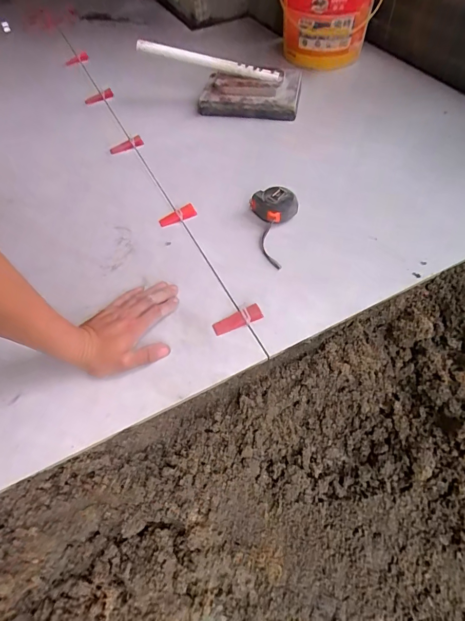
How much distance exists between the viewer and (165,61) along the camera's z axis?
902mm

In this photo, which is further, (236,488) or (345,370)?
(345,370)

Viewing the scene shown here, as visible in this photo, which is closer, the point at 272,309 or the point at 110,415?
the point at 110,415

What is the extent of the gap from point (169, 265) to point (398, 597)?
54.2cm

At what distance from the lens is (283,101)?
31.52 inches

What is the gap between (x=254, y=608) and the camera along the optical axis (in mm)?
440

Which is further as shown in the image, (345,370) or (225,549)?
(345,370)

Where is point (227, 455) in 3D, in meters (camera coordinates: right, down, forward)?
(-0.007, 0.197, 0.495)

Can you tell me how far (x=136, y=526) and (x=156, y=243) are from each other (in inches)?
16.80

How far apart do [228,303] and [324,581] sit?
0.38 meters

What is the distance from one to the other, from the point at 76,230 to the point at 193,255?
24.7cm

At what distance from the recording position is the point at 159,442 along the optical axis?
19.37 inches

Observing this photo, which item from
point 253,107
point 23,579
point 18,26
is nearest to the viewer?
point 23,579

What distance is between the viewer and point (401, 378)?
562 millimetres

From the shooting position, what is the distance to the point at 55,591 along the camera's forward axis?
0.44 meters

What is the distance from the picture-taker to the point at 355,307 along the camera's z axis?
53.9 centimetres

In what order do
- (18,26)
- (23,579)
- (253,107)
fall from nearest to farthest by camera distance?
1. (23,579)
2. (253,107)
3. (18,26)

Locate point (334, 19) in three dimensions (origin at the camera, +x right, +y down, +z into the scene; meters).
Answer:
(0.232, -0.663, 0.831)

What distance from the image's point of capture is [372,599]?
1.437 ft

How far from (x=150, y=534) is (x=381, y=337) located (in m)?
0.43

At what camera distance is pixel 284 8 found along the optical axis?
854mm

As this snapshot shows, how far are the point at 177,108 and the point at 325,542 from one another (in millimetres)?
984

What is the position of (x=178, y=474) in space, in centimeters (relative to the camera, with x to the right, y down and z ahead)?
(-6.9, 21.1, 46.8)
